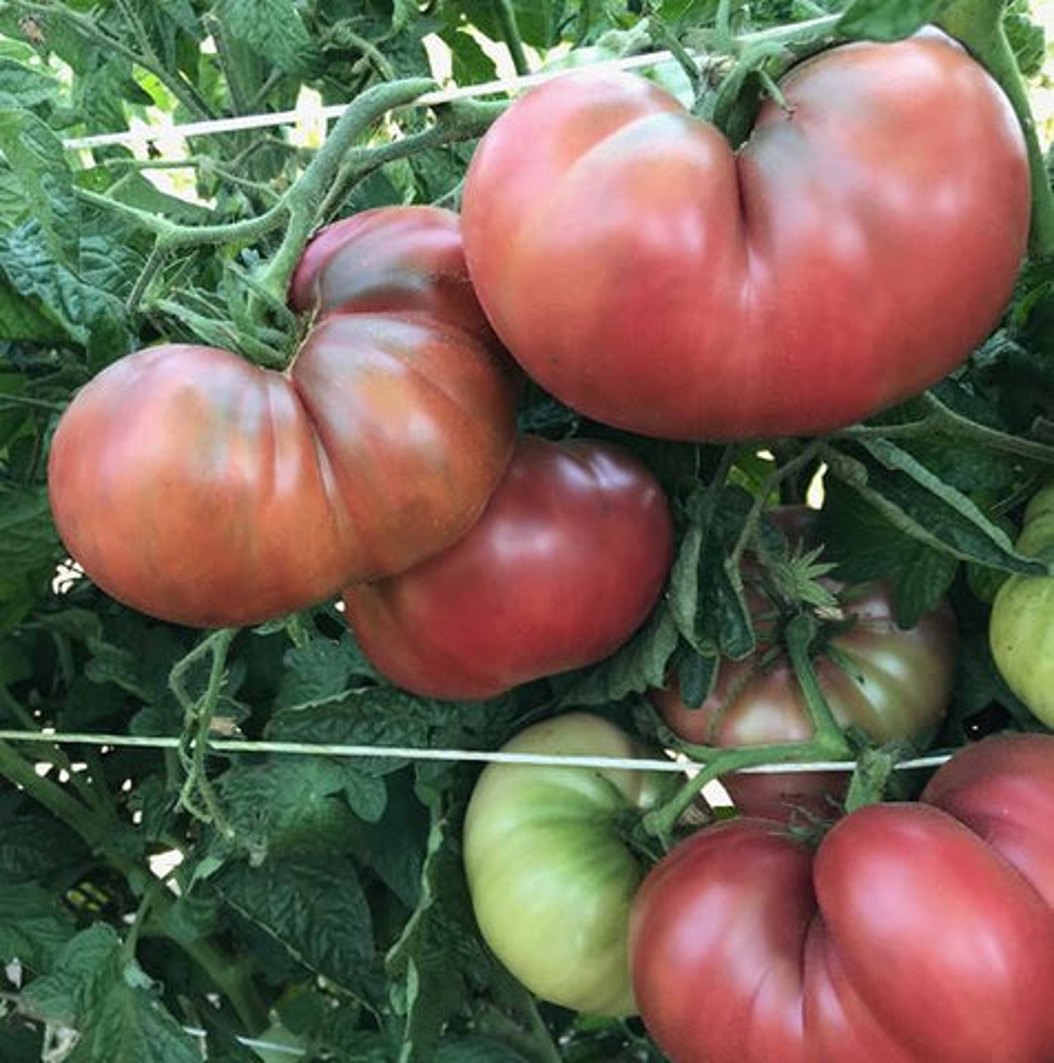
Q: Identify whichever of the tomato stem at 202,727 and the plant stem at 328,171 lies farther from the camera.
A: The tomato stem.
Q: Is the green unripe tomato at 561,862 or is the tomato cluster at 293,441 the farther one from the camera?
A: The green unripe tomato.
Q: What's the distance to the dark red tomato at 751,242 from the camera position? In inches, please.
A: 16.1 in.
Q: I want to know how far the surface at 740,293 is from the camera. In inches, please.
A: 16.0 in.
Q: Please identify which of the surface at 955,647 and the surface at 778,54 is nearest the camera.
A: The surface at 778,54.
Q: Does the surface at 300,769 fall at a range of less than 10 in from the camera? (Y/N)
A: N.
